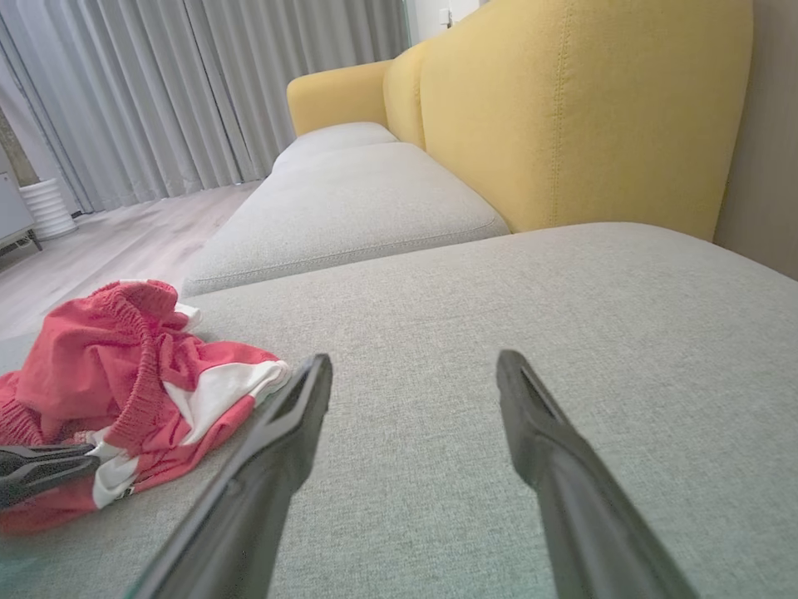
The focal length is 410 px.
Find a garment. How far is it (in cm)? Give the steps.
Pixel: (125, 373)
Edge pixels: (37, 337), (173, 479)
Apparent span = √((173 − 37)² + (479 − 337)²) = 197 px
Actual span ≈ 11.0 cm
Distance from the camera = focal length × actual span / apparent span = 410 × 11.0 / 197 = 22.9 cm
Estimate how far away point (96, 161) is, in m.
3.209
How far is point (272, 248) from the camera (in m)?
0.662
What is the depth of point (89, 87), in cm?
297.8
